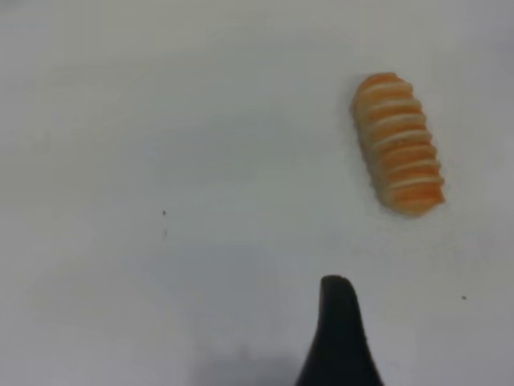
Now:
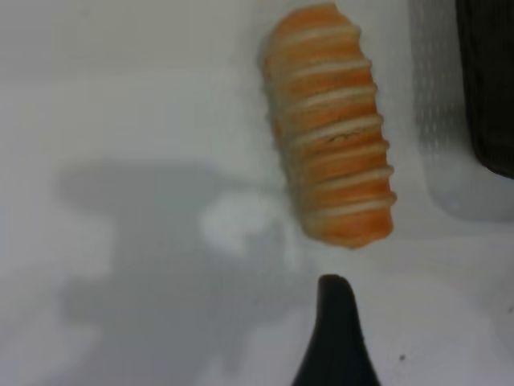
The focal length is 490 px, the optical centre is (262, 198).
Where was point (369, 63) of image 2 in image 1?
[418, 103]
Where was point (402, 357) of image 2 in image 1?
[464, 297]
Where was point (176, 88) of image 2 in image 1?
[301, 127]
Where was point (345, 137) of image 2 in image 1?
[404, 140]
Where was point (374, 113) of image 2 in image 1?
[424, 129]
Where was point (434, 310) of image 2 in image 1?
[487, 267]
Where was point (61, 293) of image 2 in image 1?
[234, 239]
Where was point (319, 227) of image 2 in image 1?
[391, 197]
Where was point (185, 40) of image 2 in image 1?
[306, 102]
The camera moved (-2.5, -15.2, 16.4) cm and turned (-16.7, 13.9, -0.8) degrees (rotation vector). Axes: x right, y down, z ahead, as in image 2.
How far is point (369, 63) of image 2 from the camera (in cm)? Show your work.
In image 1: (418, 103)
Lens distortion: small
With the camera's turn undone = (418, 103) rotated by (16.7, -13.9, 0.8) degrees = (305, -49)
Shift in y = -49 − 63 = -112 px
Pixels from centre = -49 − 198 = -247 px
Depth = (focal length × move down − pixels from centre × move ahead) ÷ shift = (490 × (-15.2) − (-247) × 16.4) ÷ (-112) = (-7448 − (-4050.8)) ÷ (-112) = -3397.2 ÷ (-112) = 30.3 cm
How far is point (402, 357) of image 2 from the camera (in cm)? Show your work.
In image 1: (464, 297)
Lens distortion: small
With the camera's turn undone = (464, 297) rotated by (16.7, -13.9, 0.8) degrees = (332, 152)
Shift in y = 152 − 357 = -205 px
Pixels from centre = 152 − 198 = -46 px
Depth = (focal length × move down − pixels from centre × move ahead) ÷ shift = (490 × (-15.2) − (-46) × 16.4) ÷ (-205) = (-7448 − (-754.4)) ÷ (-205) = -6693.6 ÷ (-205) = 32.7 cm
